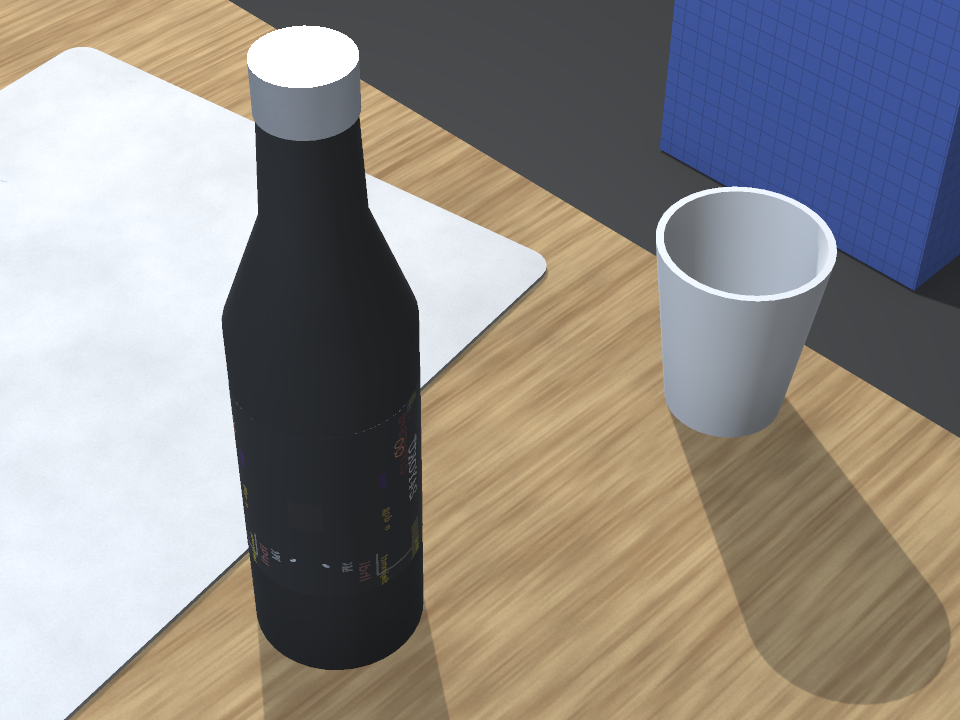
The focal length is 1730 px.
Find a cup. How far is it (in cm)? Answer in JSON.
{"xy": [731, 334], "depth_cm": 63.7}
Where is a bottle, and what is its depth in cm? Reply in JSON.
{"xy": [324, 372], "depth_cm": 50.4}
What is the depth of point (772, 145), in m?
1.989
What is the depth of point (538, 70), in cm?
226.0
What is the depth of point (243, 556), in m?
0.637
